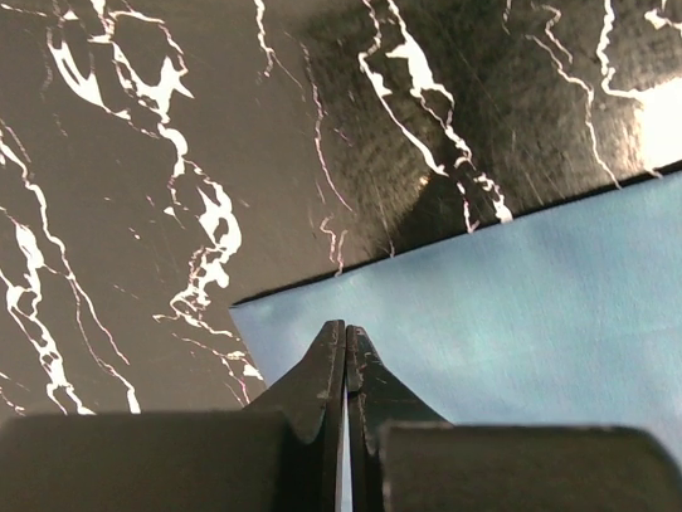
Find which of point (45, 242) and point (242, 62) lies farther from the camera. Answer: point (45, 242)
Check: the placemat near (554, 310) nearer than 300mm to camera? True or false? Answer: True
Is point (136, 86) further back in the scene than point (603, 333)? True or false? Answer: True
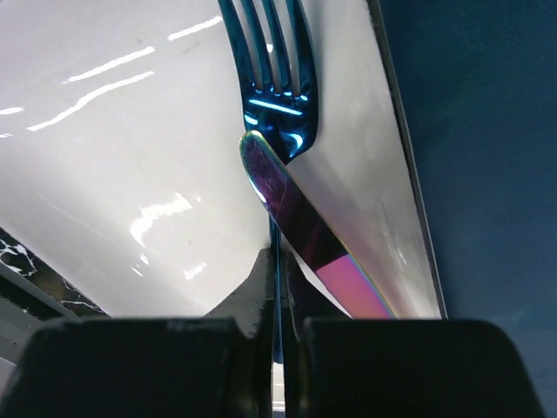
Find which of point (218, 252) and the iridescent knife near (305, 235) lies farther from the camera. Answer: point (218, 252)
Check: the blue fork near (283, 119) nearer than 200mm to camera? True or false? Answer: True
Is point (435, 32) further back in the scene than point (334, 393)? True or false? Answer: True
